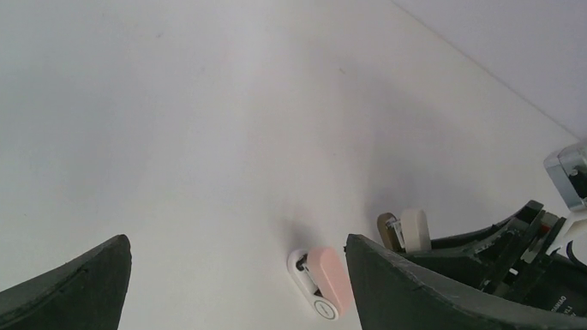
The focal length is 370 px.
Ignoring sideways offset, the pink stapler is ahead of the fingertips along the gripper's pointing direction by 3 in.
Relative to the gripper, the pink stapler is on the right.
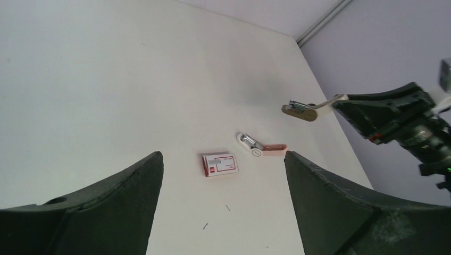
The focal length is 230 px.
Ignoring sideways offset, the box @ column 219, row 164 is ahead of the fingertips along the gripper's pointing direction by 6 in.
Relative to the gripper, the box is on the left.
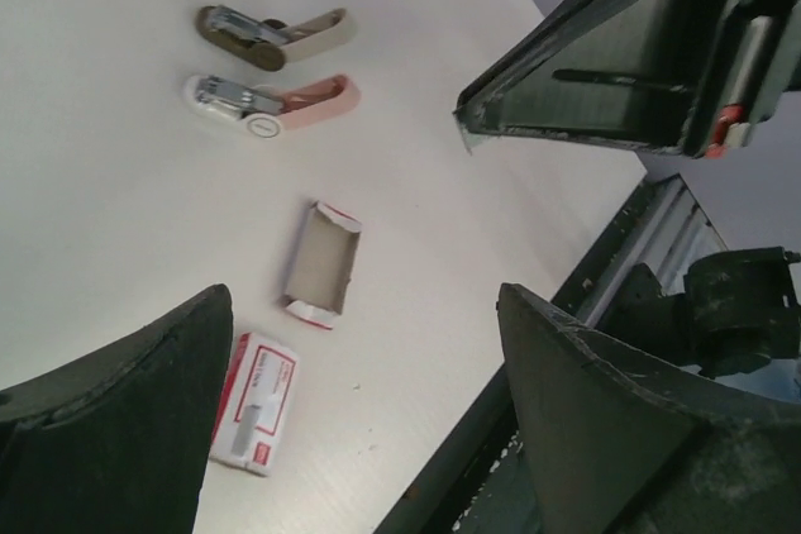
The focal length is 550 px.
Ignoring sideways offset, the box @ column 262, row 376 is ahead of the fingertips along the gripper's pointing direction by 2 in.
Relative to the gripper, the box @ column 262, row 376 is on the left.
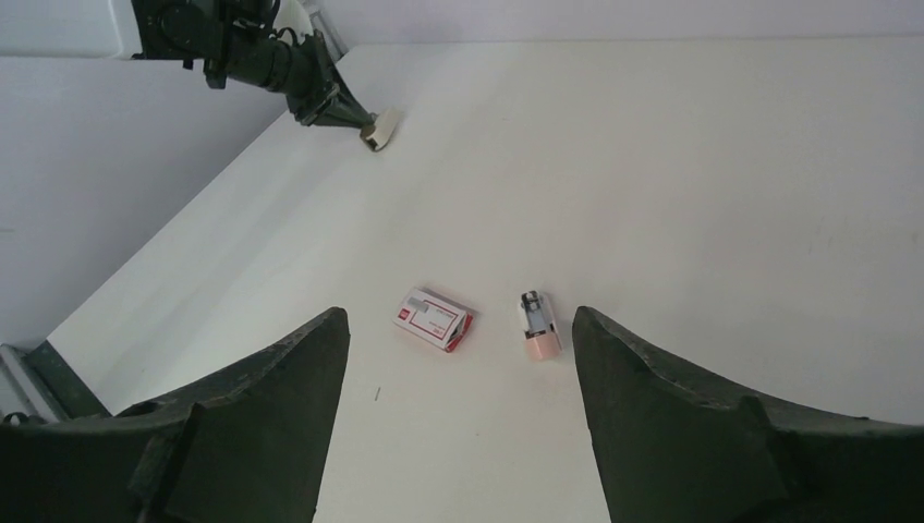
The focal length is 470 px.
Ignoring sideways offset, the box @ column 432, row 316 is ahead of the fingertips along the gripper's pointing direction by 6 in.
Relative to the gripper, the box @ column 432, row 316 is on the left.
